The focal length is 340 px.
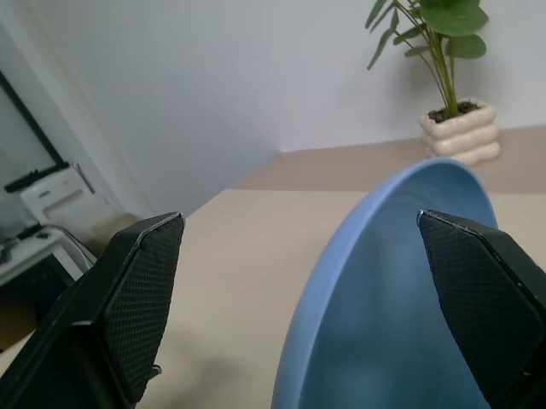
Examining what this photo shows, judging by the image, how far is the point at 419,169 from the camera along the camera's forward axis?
0.390 feet

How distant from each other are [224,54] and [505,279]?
86.0cm

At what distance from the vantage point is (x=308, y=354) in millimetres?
75

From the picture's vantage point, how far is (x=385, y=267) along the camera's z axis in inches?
4.50

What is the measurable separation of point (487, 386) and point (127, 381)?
0.239 ft

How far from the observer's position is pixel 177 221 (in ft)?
0.314

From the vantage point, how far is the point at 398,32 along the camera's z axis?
1.699ft

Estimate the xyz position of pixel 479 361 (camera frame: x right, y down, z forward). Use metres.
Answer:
(0.046, 0.034, 0.073)

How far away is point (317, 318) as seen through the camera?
3.13 inches

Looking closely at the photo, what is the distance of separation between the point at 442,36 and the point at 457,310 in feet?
1.674

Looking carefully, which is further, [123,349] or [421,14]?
[421,14]

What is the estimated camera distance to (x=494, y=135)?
1.594 feet

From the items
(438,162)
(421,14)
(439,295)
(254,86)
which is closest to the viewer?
(439,295)

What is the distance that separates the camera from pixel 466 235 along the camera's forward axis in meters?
0.077

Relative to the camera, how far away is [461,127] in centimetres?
48.2

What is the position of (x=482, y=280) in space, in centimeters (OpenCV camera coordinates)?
(4.5, 1.6, 7.1)

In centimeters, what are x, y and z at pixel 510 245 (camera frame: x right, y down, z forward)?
(5.1, 0.9, 7.1)

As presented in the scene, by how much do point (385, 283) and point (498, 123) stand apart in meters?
0.587

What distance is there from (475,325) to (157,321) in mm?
72

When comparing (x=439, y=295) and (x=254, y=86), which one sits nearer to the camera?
(x=439, y=295)

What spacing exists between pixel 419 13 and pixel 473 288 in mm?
495

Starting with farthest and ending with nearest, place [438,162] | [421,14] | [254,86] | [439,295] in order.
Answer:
[254,86] → [421,14] → [438,162] → [439,295]

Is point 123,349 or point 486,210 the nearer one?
point 123,349
